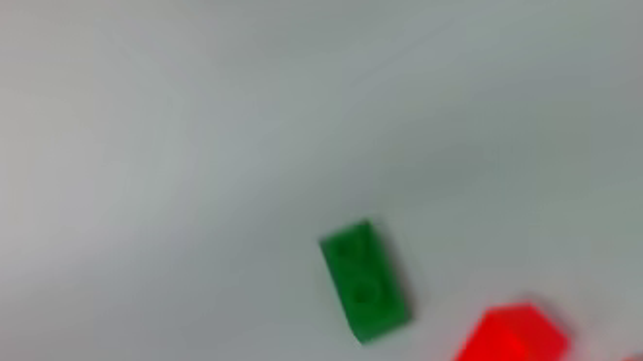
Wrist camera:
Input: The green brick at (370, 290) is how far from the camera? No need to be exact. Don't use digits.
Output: Thirteen inches
